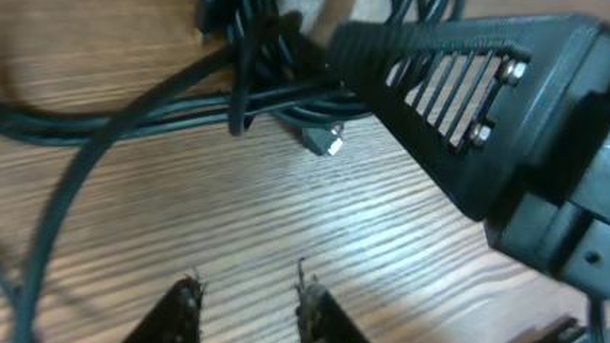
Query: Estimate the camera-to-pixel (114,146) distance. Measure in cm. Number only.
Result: 18.1
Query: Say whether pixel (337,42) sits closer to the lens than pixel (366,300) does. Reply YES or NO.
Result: YES
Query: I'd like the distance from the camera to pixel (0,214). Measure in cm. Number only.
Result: 16.3
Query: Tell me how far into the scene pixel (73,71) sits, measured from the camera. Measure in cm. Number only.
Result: 16.4
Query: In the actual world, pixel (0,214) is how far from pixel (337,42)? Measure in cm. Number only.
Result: 13.9
